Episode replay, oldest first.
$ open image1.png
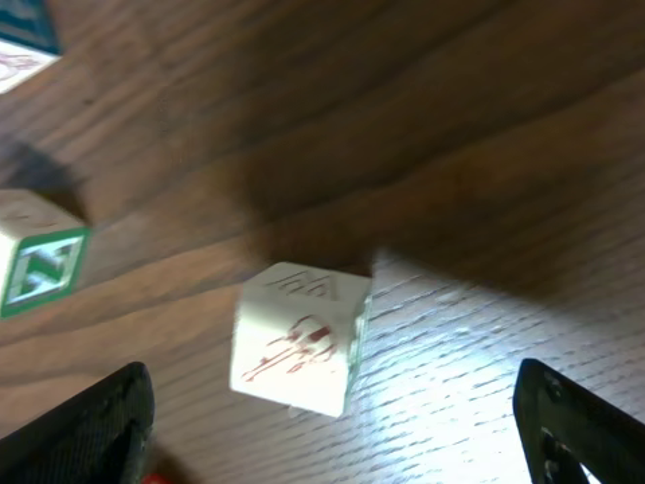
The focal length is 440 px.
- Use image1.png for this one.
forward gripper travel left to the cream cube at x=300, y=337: 18 millimetres.
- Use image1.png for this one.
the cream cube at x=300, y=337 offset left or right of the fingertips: Left: 6 millimetres.
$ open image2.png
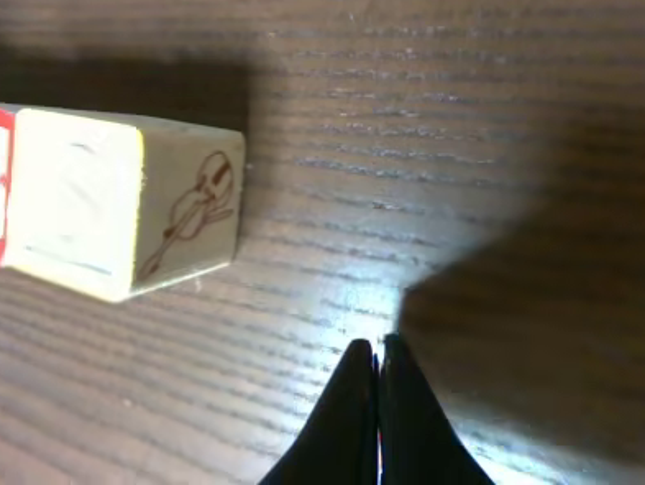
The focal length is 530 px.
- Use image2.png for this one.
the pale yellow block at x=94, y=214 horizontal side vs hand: Left.
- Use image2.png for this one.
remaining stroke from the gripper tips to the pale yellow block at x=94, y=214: 8 millimetres.
